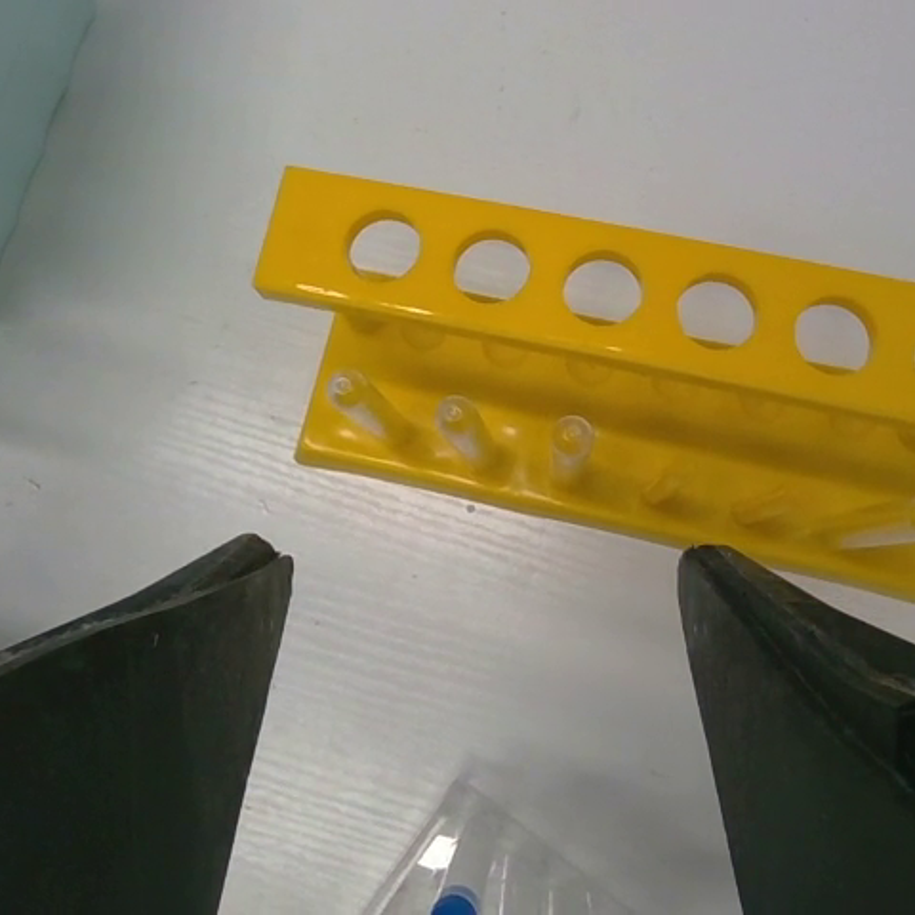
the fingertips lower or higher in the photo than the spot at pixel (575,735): higher
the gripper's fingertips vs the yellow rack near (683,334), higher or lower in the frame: lower
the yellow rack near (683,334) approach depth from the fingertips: 8.6 centimeters
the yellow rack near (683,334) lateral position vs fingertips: right: 5.4 centimeters
